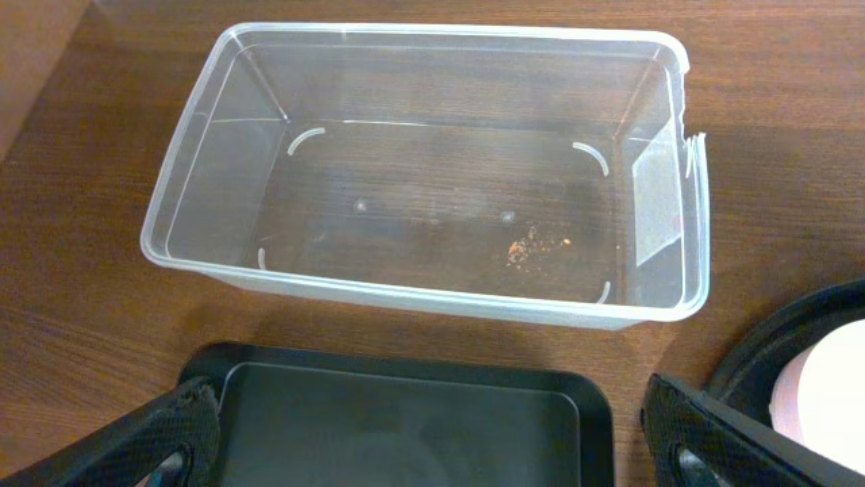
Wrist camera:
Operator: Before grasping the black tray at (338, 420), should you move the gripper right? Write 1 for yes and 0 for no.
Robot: 0
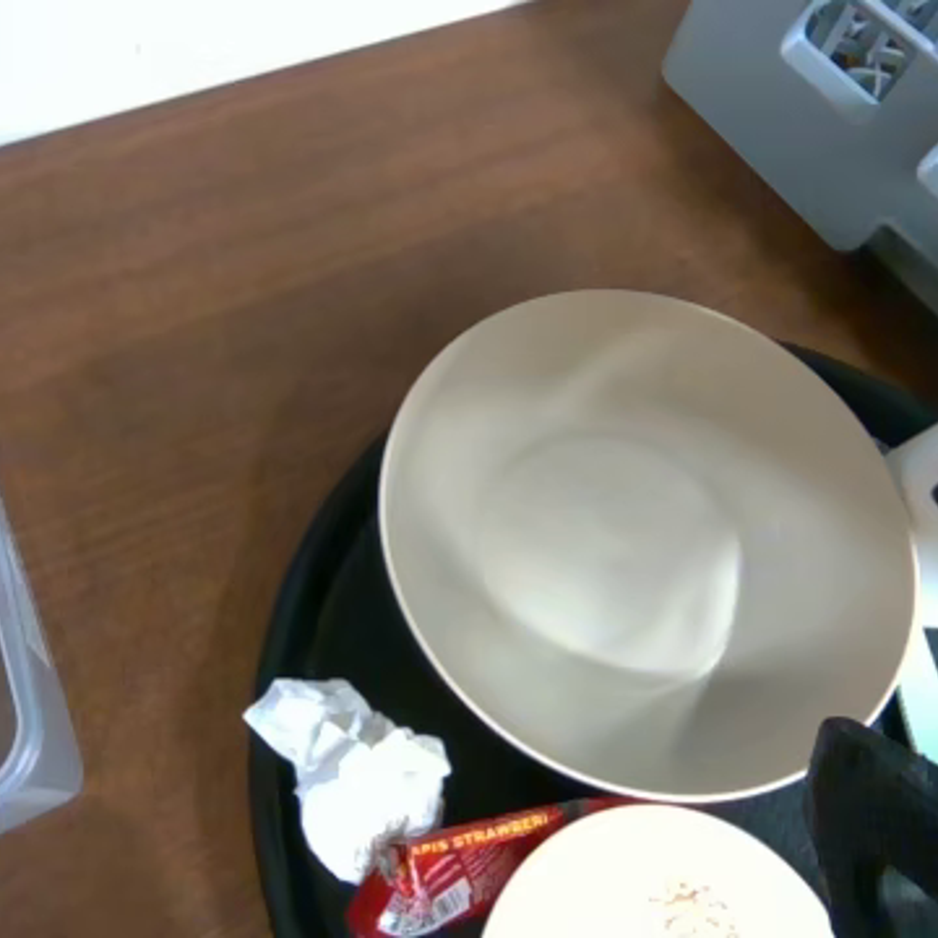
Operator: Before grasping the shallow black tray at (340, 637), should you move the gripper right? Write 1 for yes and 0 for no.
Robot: 0
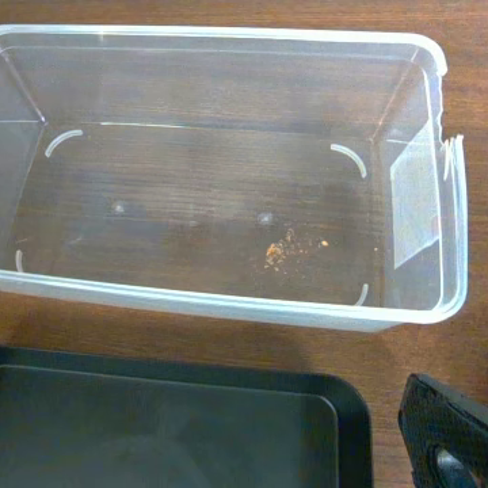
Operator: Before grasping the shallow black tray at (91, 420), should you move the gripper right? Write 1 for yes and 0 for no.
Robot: 0
